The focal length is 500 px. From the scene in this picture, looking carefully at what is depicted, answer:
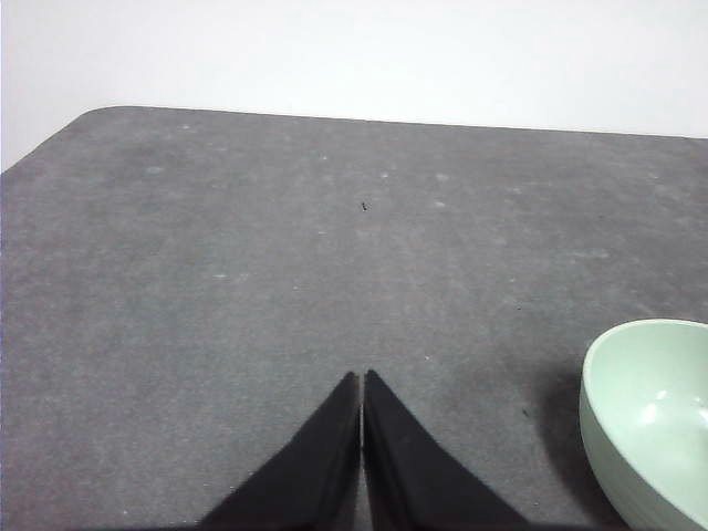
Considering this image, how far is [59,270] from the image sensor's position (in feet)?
1.16

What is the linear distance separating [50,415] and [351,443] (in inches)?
8.62

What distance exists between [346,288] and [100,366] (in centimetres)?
16.2

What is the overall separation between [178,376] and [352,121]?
1.651 ft

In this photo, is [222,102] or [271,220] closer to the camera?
[271,220]

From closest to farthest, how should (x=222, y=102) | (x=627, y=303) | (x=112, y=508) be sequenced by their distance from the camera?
(x=112, y=508) < (x=627, y=303) < (x=222, y=102)

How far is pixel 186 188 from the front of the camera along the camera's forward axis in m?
0.48

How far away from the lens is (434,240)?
431 mm

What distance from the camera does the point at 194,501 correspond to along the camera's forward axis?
219 mm

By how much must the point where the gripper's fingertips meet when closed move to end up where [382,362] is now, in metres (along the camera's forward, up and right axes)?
(0.178, -0.028, 0.011)

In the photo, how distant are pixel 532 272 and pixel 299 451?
347mm

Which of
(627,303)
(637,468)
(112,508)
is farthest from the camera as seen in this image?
(627,303)

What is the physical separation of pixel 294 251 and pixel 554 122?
0.51 metres

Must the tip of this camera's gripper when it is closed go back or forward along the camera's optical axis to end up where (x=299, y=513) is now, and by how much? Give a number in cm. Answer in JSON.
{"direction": "back", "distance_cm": 5.4}

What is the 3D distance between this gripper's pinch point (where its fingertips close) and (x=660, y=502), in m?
0.13

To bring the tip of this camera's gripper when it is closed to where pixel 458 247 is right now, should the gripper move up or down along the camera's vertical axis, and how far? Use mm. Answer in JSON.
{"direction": "up", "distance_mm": 46}

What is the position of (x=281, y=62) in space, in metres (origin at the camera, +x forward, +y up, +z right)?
(0.656, 0.265, -0.105)

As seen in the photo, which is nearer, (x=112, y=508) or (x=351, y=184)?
(x=112, y=508)

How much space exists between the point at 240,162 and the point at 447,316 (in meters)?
0.31

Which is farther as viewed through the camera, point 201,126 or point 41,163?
point 201,126

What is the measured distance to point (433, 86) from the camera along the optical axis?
68.9 cm

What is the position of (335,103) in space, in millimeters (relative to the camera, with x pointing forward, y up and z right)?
(691, 224, -37)

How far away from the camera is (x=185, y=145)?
0.57m

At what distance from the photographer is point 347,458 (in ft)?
0.32

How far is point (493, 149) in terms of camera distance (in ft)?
2.11

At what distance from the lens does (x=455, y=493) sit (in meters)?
0.07

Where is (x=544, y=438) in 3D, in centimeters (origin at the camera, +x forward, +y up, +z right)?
(26.4, -9.0, 9.5)
